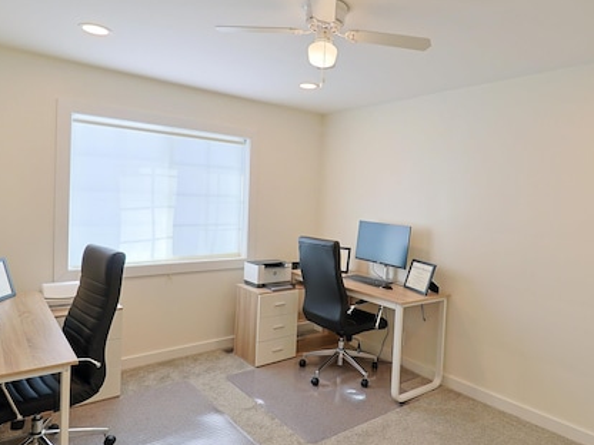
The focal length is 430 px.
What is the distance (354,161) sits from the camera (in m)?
4.24

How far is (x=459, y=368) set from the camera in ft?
10.9

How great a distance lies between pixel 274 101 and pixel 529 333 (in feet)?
9.62

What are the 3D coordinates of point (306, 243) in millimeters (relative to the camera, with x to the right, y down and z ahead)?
(86, 163, 3482)

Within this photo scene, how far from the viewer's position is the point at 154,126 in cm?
366

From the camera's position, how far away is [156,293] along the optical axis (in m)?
3.75

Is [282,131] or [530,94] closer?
[530,94]

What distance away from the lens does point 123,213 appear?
12.0 feet

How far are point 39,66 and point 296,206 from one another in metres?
2.46

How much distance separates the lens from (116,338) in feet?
10.3

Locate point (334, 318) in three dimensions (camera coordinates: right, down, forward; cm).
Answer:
(31, 75, 339)

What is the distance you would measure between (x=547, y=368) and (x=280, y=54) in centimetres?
271

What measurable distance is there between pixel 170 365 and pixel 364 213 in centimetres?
217

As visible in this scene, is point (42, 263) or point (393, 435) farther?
point (42, 263)

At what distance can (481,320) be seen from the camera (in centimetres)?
317

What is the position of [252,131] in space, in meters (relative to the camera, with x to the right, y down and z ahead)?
(-0.42, -0.87, 4.13)

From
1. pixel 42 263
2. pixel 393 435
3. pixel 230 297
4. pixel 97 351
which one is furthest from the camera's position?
pixel 230 297

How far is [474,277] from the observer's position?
321 centimetres

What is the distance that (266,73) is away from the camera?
10.3ft

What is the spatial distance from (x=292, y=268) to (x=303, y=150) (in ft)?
4.15

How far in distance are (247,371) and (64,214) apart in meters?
1.85

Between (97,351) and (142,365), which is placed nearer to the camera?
(97,351)

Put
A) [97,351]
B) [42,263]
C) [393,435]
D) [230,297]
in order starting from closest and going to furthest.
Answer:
[97,351] < [393,435] < [42,263] < [230,297]
